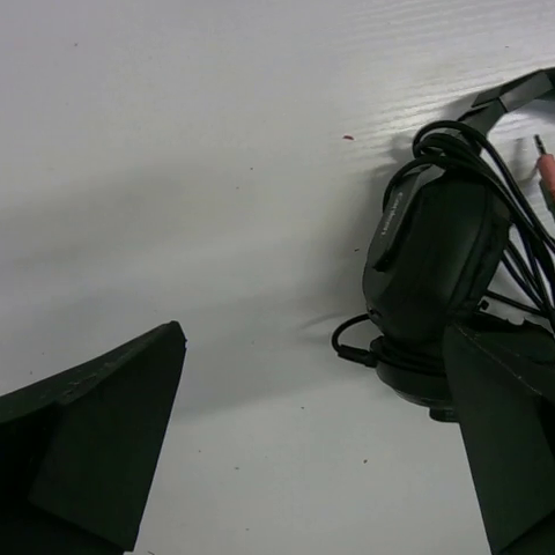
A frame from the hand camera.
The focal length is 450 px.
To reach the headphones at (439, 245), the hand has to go right.
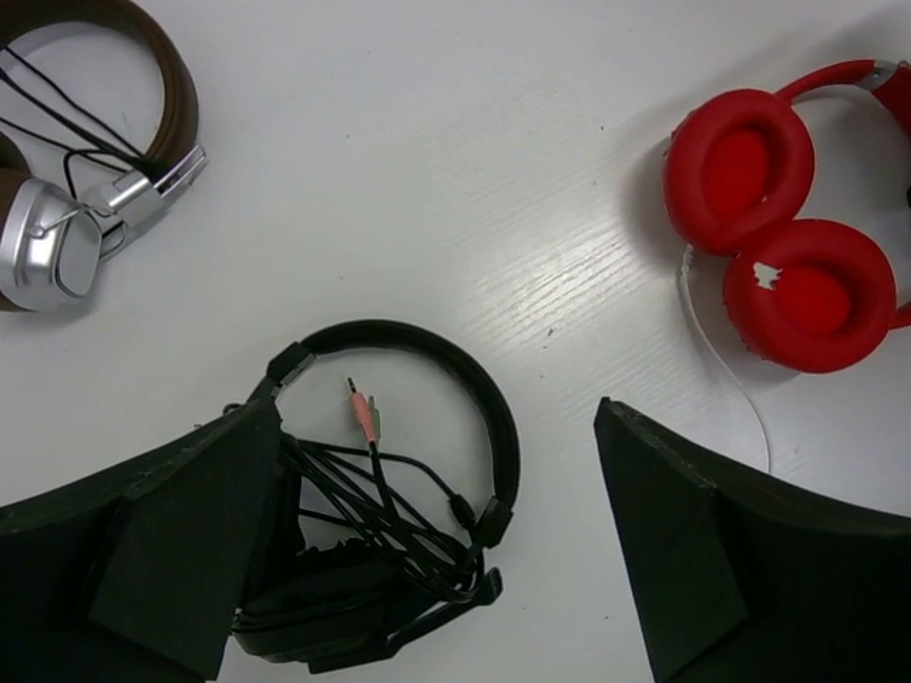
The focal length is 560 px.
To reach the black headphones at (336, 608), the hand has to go left.
